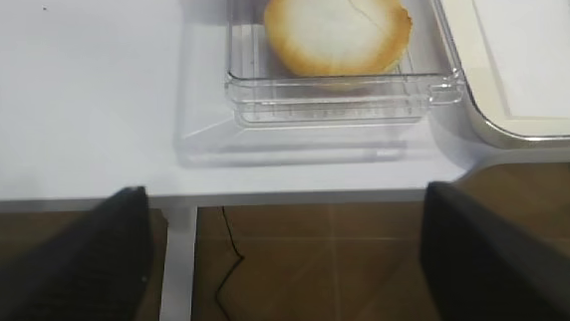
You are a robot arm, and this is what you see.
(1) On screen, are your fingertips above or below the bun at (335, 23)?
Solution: Below.
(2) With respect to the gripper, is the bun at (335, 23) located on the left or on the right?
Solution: Right.
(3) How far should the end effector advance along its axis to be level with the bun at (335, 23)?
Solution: About 214mm.
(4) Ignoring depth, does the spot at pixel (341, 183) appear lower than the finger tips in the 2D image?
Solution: No.
